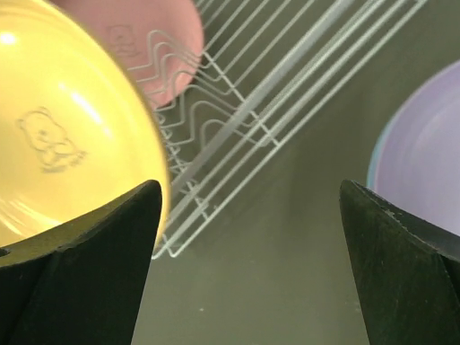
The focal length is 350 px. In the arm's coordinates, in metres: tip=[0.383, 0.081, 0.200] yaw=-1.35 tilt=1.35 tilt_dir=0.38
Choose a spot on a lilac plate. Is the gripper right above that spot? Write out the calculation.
Lilac plate: at (459, 159)
Going straight down, the gripper lands at: (376, 241)
Offset right in the image ≈ 0.073 m
Offset up in the image ≈ 0.050 m
Image right, in the arm's axes = (cos(yaw), sin(yaw)) = (cos(-1.35), sin(-1.35)) = (0.219, -0.976)
Image up, in the arm's axes = (-sin(yaw), cos(yaw)) = (0.976, 0.219)
Move = offset right * image right + offset up * image up = 0.073 * (0.219, -0.976) + 0.050 * (0.976, 0.219) = (0.065, -0.060) m
Goal = tip + move = (0.383, 0.081) + (0.065, -0.060) = (0.448, 0.021) m
Distance to move = sqrt(0.065^2 + (-0.060)^2) = 0.088 m
Lined up (within 0.02 m)? 0.088 >= 0.02, so no
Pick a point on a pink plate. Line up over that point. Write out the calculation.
Pink plate: at (130, 4)
Going straight down, the gripper lands at: (376, 241)
Offset right in the image ≈ -0.212 m
Offset up in the image ≈ 0.268 m
Image right, in the arm's axes = (cos(yaw), sin(yaw)) = (cos(-1.35), sin(-1.35)) = (0.219, -0.976)
Image up, in the arm's axes = (-sin(yaw), cos(yaw)) = (0.976, 0.219)
Move = offset right * image right + offset up * image up = -0.212 * (0.219, -0.976) + 0.268 * (0.976, 0.219) = (0.215, 0.266) m
Goal = tip + move = (0.383, 0.081) + (0.215, 0.266) = (0.598, 0.347) m
Distance to move = sqrt(0.215^2 + 0.266^2) = 0.342 m
Lined up already (within 0.02 m)? 0.342 >= 0.02, so no
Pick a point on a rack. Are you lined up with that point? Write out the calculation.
Rack: at (299, 1)
Going straight down, the gripper lands at: (376, 241)
Offset right in the image ≈ -0.049 m
Offset up in the image ≈ 0.276 m
Image right, in the arm's axes = (cos(yaw), sin(yaw)) = (cos(-1.35), sin(-1.35)) = (0.219, -0.976)
Image up, in the arm's axes = (-sin(yaw), cos(yaw)) = (0.976, 0.219)
Move = offset right * image right + offset up * image up = -0.049 * (0.219, -0.976) + 0.276 * (0.976, 0.219) = (0.259, 0.108) m
Goal = tip + move = (0.383, 0.081) + (0.259, 0.108) = (0.642, 0.189) m
Distance to move = sqrt(0.259^2 + 0.108^2) = 0.281 m
Lined up (within 0.02 m)? 0.281 >= 0.02, so no
